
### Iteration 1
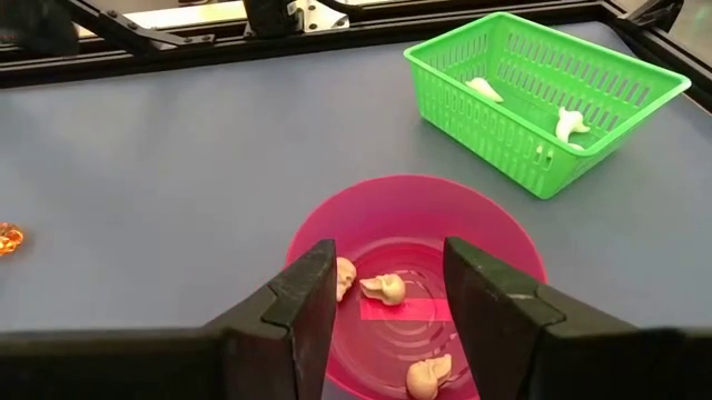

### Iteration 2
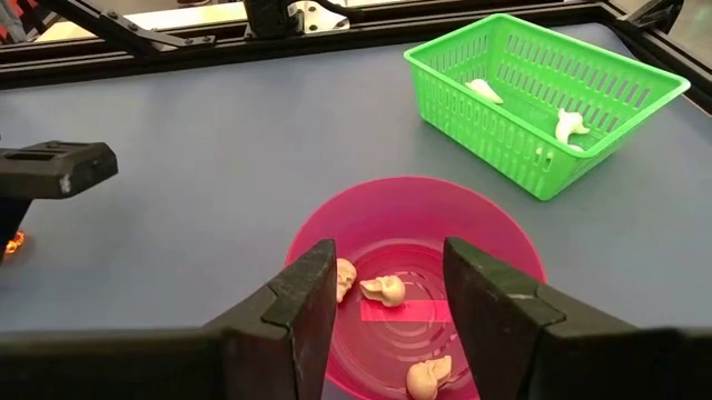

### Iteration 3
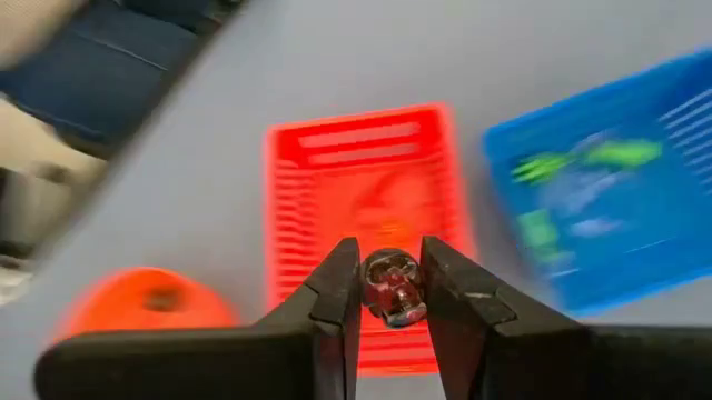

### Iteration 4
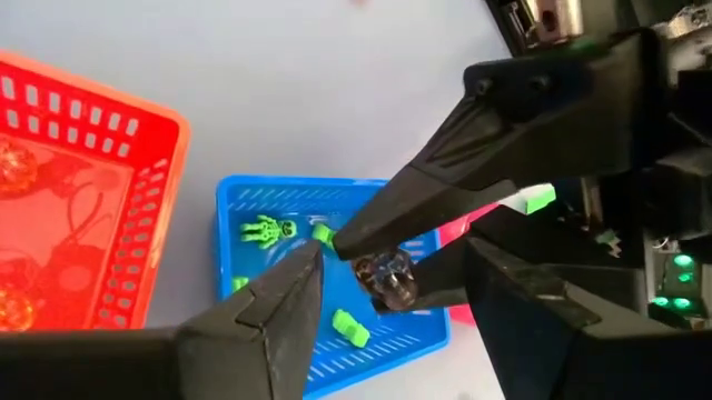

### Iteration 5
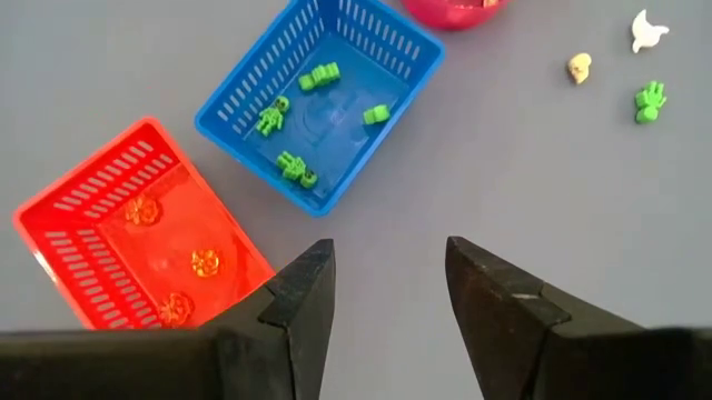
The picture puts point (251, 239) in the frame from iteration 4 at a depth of 8.6 inches.
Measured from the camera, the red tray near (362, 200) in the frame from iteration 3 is 10.7 inches away.
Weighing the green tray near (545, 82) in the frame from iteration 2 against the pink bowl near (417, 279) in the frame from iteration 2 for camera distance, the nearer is the pink bowl.
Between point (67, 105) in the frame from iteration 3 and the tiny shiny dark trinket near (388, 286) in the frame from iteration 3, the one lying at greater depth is point (67, 105) in the frame from iteration 3.
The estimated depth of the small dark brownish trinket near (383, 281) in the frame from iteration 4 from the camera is 4.2 inches.
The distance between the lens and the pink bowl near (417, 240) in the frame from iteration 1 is 8.7 inches.
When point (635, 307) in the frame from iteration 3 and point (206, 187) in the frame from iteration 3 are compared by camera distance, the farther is point (206, 187) in the frame from iteration 3.
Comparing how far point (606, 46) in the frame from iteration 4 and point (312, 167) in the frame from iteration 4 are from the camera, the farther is point (312, 167) in the frame from iteration 4.
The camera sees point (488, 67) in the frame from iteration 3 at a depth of 11.2 inches.
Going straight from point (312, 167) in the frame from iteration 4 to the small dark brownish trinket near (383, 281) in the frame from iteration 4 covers 6.8 inches.
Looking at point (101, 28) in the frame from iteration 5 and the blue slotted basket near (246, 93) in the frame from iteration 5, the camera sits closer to the blue slotted basket near (246, 93) in the frame from iteration 5.
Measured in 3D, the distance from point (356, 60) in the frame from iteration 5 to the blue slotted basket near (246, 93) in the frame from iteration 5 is 3.9 inches.
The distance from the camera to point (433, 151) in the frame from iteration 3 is 9.8 inches.
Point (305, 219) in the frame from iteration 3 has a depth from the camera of 10.3 inches.
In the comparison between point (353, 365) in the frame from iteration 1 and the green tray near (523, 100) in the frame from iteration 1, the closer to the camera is point (353, 365) in the frame from iteration 1.
